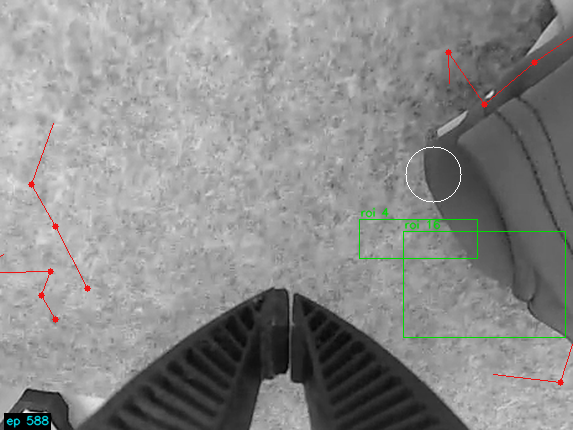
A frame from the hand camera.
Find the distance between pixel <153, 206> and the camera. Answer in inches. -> 7.9
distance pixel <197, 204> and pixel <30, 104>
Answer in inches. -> 2.4
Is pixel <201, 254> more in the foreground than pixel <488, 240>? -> no
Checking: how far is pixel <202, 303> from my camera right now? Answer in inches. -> 8.4
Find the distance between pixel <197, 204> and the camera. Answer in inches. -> 7.8
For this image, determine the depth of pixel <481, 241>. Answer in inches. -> 6.8
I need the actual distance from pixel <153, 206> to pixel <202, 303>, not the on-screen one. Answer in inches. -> 1.7
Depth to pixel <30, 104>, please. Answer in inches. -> 7.4
